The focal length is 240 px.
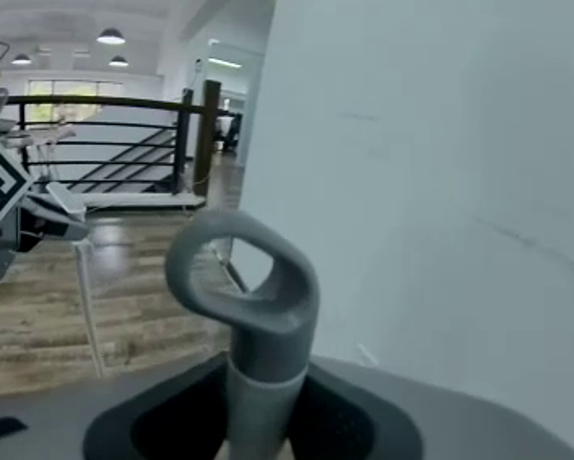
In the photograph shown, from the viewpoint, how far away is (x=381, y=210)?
632 mm

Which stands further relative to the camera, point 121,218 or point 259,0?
point 259,0

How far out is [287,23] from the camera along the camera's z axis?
0.900 meters

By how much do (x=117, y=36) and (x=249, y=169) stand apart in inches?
170.93

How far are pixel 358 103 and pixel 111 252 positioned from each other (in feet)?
5.480

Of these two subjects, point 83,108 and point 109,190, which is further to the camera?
point 109,190

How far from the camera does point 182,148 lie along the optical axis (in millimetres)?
2247

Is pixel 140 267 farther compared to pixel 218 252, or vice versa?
pixel 218 252

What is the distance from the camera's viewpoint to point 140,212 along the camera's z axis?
6.783 feet

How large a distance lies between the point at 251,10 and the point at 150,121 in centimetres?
296.5

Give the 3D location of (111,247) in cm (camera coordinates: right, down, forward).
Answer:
(-121.9, 12.9, 145.8)

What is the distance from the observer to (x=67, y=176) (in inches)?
67.21

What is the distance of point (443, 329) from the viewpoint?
0.491m

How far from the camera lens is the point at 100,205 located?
1841 mm

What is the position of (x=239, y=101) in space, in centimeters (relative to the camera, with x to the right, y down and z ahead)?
(-92.1, -262.2, 457.9)

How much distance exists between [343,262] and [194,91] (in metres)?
3.478

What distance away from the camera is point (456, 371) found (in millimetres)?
453

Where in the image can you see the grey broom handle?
[244,298]
